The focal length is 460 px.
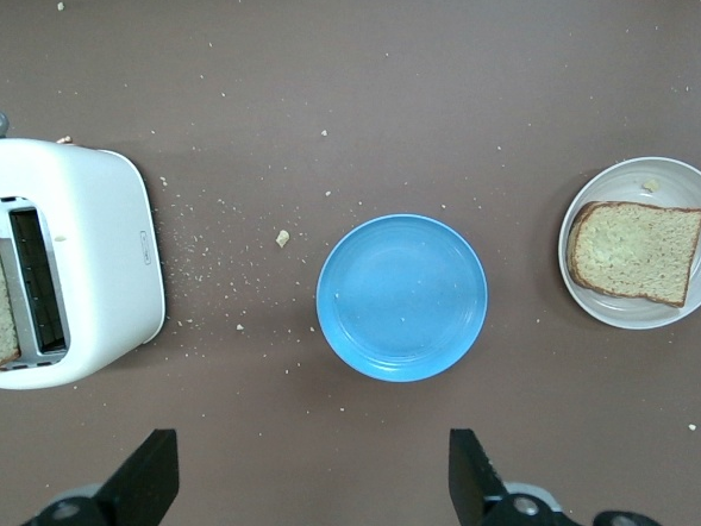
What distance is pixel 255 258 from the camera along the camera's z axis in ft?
1.807

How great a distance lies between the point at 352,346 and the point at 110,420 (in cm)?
32.4

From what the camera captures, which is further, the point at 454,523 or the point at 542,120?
the point at 454,523

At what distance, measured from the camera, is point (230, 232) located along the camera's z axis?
0.547 m

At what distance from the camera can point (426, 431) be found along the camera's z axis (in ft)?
1.897

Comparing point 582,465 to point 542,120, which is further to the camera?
point 582,465

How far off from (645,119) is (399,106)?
0.284 meters

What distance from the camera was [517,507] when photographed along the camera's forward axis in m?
0.102

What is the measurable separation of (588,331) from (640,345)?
68 millimetres

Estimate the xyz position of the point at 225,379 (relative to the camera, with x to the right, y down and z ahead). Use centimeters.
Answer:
(-15.5, 14.4, 57.0)

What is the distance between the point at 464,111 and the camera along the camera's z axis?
0.529 m

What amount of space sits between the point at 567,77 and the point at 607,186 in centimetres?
13.2

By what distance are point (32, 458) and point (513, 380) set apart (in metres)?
0.620

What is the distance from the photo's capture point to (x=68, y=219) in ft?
1.269

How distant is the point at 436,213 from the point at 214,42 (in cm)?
32.0

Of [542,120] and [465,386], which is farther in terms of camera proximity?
[465,386]

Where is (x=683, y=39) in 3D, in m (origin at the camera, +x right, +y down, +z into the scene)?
(0.373, -0.250, 0.519)

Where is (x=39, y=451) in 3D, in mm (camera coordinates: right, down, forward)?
(-399, 243, 581)

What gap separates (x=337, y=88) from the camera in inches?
20.70

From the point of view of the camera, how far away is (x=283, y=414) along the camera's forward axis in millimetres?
576

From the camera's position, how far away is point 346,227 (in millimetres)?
546
